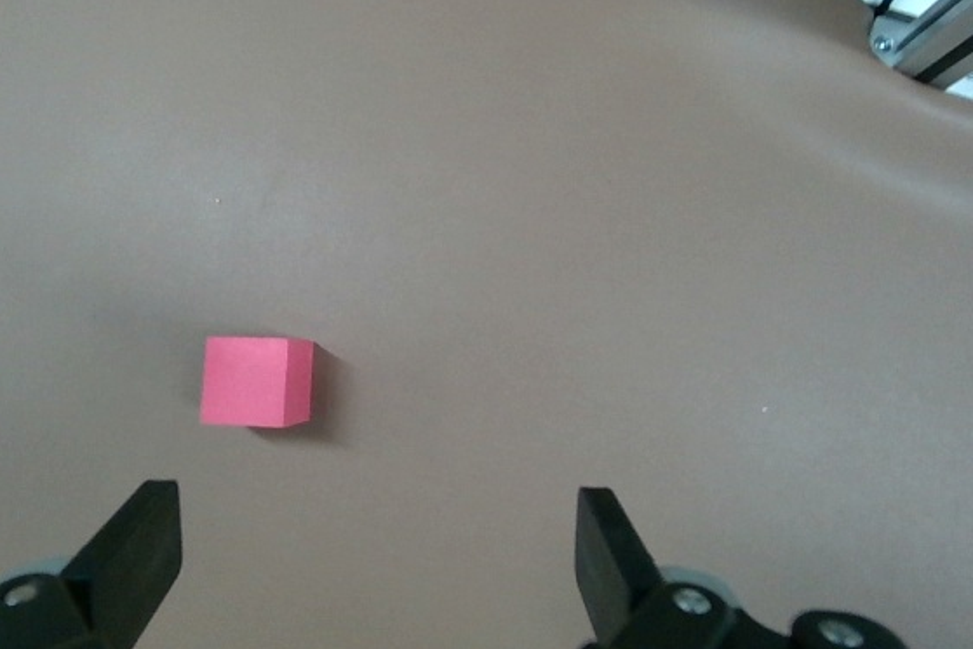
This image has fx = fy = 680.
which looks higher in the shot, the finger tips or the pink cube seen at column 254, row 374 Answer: The pink cube seen at column 254, row 374.
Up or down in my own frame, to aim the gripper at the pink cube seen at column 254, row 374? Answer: Down.
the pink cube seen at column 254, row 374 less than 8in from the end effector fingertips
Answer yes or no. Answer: No.
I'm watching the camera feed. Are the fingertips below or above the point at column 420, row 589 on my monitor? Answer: Above.
